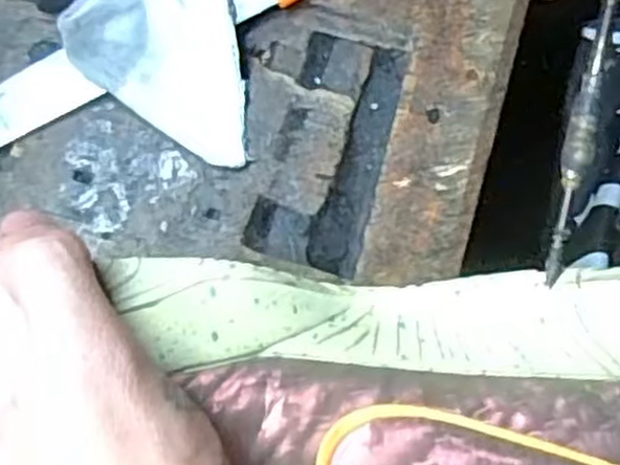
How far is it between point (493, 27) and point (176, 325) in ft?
0.70

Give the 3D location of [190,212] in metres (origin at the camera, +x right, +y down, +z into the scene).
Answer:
(-0.050, -0.009, 0.326)

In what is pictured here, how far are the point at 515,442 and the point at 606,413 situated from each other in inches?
1.21

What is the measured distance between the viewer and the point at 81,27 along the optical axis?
318mm

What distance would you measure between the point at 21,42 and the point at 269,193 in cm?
13.4

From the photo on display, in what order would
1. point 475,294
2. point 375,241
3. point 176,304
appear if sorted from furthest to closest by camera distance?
point 375,241 > point 475,294 > point 176,304

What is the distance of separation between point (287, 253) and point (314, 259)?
11mm

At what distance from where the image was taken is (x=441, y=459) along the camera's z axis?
0.688 ft

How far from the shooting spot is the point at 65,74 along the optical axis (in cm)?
33.9

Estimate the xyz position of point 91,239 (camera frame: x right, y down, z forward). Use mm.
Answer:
(-90, 2, 324)

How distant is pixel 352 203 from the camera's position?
0.33 metres

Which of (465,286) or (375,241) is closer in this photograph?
(465,286)

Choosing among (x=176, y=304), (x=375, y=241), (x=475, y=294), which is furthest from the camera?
(x=375, y=241)

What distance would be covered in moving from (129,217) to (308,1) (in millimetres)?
124

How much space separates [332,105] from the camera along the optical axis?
0.34m

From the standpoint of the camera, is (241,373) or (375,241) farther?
(375,241)

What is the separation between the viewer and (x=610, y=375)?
0.23 metres

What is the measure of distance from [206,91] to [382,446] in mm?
178

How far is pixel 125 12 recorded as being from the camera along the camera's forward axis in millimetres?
320

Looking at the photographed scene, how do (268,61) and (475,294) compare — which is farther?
(268,61)

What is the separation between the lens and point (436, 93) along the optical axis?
1.102 ft

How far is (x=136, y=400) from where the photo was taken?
18.1 cm

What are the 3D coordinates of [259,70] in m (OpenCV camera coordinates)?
(-0.022, -0.072, 0.340)
